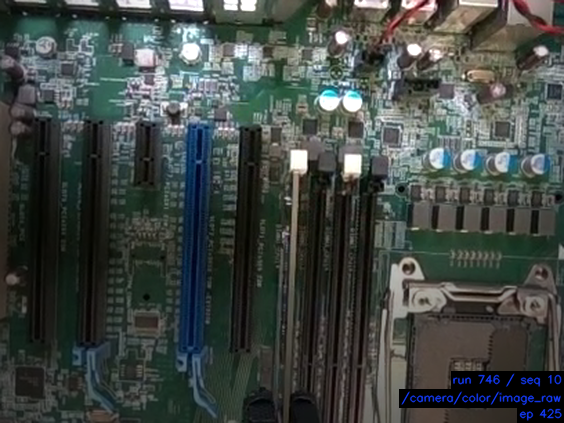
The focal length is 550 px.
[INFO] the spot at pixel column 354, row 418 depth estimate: 9 in
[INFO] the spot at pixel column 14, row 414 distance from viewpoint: 8 in
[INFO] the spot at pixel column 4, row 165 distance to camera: 8 in
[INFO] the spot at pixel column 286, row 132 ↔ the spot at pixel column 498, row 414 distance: 6 in
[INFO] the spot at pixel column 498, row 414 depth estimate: 9 in
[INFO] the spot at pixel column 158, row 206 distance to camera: 9 in
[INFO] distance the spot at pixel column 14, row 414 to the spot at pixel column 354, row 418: 6 in
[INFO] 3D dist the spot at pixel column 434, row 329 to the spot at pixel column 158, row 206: 5 in
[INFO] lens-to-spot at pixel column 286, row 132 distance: 9 in
